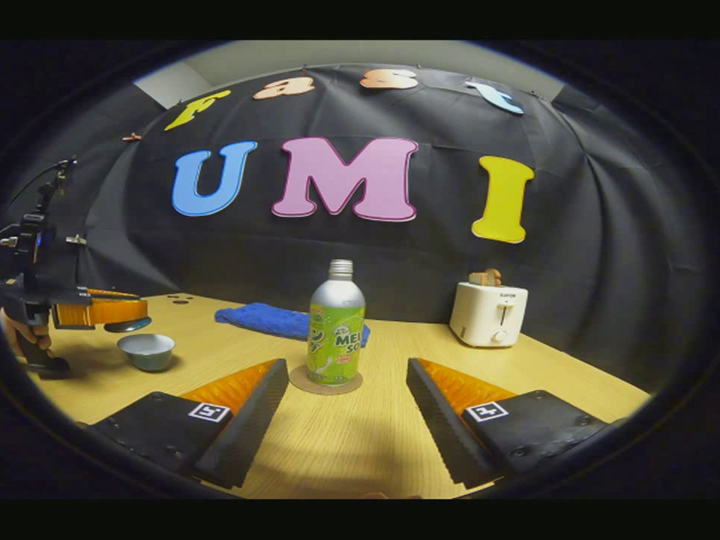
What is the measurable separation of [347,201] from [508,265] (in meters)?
0.475

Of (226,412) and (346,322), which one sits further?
(346,322)

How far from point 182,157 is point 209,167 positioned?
0.157 m

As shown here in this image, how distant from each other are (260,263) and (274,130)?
0.447 metres

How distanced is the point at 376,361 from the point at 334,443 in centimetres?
21.8

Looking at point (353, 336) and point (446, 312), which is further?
point (446, 312)

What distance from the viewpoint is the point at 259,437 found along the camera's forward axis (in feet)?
0.252

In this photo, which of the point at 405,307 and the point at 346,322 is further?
the point at 405,307

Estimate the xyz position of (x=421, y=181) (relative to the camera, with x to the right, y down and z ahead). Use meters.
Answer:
(0.158, -0.255, 0.556)

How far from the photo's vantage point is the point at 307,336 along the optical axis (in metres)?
0.431

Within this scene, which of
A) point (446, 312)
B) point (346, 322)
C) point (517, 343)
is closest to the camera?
point (346, 322)

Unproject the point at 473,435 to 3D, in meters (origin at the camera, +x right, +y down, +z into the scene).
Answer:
(0.044, 0.069, 0.062)

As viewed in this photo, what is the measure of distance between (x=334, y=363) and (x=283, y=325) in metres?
0.230

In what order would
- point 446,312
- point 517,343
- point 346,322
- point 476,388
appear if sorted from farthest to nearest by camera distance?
point 446,312, point 517,343, point 346,322, point 476,388

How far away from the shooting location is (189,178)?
0.563m

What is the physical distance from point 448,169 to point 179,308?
2.697 feet

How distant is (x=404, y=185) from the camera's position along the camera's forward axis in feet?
1.840

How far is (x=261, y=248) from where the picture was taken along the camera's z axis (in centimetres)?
60.9

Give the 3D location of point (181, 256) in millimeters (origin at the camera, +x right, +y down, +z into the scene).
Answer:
(-573, -53, 619)

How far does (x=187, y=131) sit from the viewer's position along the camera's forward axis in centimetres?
54.2

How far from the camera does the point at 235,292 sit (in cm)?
64.0

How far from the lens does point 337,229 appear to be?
1.944ft

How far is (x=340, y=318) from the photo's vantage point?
259mm
